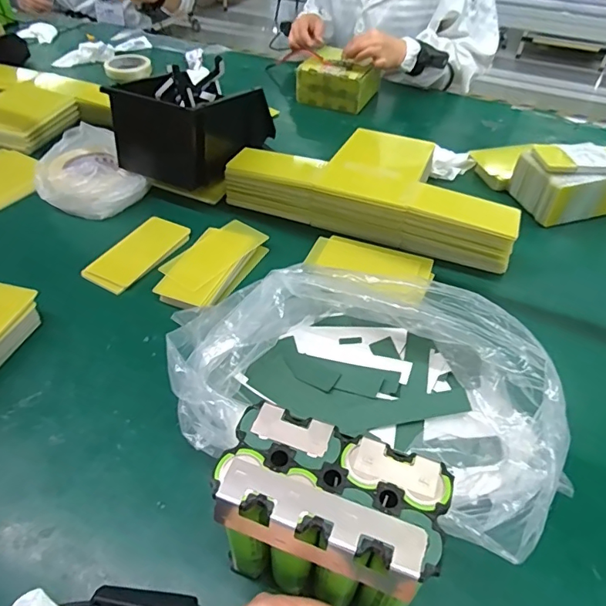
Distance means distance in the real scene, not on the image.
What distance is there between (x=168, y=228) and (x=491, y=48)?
0.816m

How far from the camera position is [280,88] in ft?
3.589

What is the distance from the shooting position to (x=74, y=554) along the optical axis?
373mm

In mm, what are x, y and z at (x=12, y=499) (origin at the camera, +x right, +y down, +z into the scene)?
(-248, 169, 401)

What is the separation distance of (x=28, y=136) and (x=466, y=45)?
0.873m

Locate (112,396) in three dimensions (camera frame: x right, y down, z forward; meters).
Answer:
(-0.195, 0.096, 0.480)

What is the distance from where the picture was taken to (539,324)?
1.883 ft

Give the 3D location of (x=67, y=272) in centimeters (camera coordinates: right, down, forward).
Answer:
(-31.2, -4.0, 62.0)

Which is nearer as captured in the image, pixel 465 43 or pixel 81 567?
pixel 81 567

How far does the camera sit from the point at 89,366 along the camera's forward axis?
0.504 m

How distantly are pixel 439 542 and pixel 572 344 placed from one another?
1.285ft

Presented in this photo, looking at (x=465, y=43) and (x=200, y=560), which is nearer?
(x=200, y=560)

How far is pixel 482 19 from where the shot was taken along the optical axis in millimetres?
967

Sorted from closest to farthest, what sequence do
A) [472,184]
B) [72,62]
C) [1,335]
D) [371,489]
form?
[371,489]
[1,335]
[472,184]
[72,62]

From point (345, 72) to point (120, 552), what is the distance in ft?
2.927

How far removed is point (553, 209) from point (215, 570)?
633mm

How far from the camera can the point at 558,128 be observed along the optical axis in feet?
3.040

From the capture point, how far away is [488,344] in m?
0.396

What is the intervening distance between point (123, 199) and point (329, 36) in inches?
28.41

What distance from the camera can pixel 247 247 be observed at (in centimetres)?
62.3

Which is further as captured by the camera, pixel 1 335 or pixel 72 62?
pixel 72 62

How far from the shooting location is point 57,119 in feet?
2.782

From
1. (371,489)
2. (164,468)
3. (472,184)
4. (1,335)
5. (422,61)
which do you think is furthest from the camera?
(422,61)
